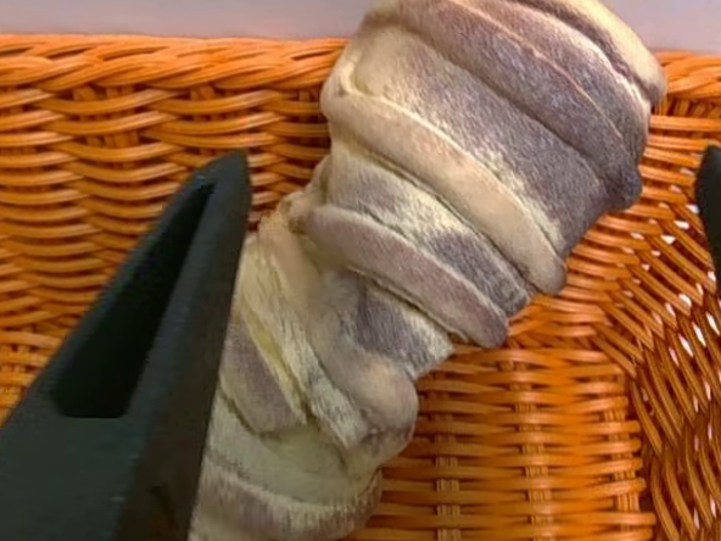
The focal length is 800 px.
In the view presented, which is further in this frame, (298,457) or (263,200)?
(263,200)

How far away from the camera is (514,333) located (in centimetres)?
21.8

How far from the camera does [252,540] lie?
0.148m

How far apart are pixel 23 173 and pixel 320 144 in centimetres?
7.0

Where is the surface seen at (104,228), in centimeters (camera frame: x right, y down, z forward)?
(-6.3, -1.1, 19.8)

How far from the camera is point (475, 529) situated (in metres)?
0.195

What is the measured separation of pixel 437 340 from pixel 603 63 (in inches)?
2.27

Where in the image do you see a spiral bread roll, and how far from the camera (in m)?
(431,252), 0.139 m

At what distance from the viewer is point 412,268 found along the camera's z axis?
0.140m

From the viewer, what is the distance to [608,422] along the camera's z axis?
0.683 feet

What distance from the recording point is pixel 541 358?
21.6 cm

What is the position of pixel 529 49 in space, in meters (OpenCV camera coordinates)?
(0.029, -0.038, 0.133)

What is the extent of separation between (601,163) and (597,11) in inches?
1.06

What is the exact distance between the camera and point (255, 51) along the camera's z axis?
0.164 meters

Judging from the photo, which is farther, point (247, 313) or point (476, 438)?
point (476, 438)

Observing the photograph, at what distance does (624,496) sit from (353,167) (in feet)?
0.383

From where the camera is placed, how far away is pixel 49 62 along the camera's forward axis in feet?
0.534

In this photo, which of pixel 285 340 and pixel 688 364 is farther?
pixel 688 364
